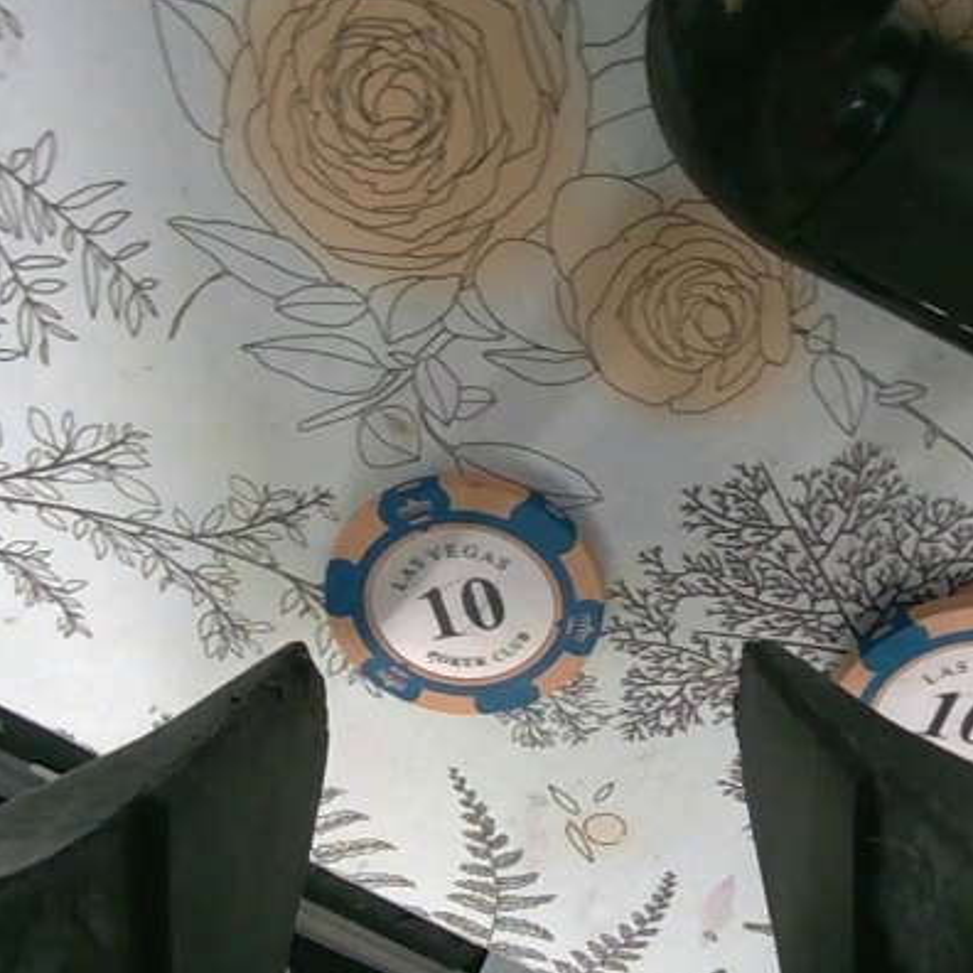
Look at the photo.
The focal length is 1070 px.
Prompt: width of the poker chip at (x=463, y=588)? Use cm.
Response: 4.0 cm

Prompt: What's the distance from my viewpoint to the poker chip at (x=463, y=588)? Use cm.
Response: 15.1 cm

